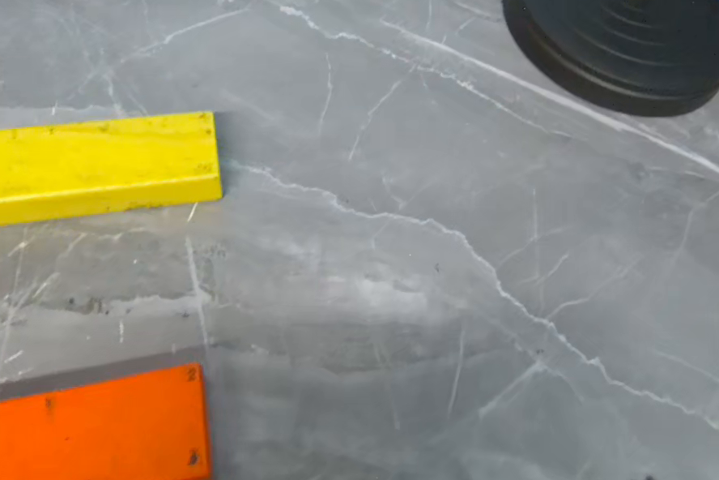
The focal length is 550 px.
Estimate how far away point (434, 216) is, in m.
0.215
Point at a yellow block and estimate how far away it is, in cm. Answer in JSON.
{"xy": [129, 164], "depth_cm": 19.2}
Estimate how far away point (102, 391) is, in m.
0.152
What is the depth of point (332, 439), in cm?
16.7
